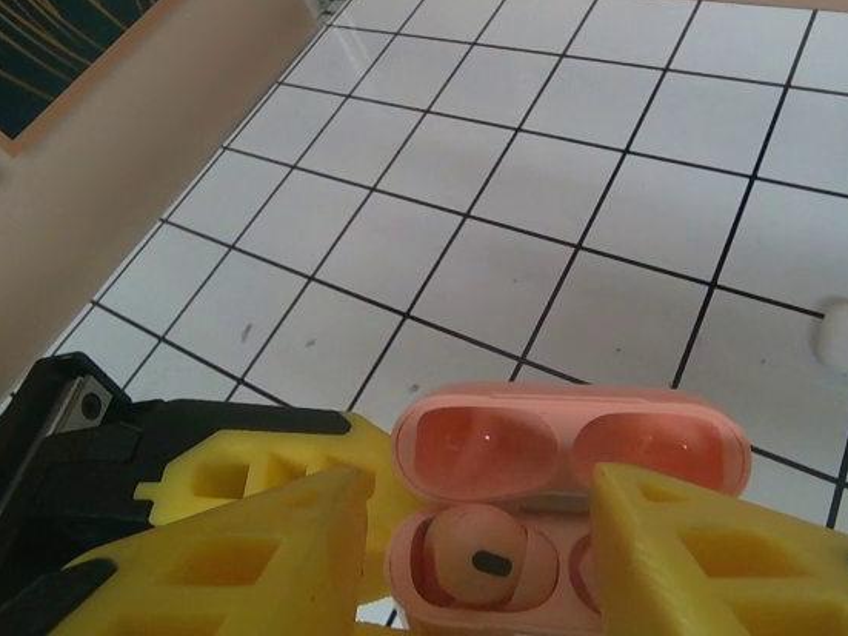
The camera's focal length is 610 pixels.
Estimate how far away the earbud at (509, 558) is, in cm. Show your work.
Physical size ~ 2.2 cm
Edge pixels: (424, 551), (557, 562)
Size in pixels = sqrt((557 - 424)**2 + (562 - 551)**2) = 133 px
Distance from the camera = focal length * physical size / size in pixels = 610 * 2.2 / 133 = 10.1 cm
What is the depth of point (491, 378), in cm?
42.2
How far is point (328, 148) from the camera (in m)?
0.597
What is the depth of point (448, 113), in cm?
57.9
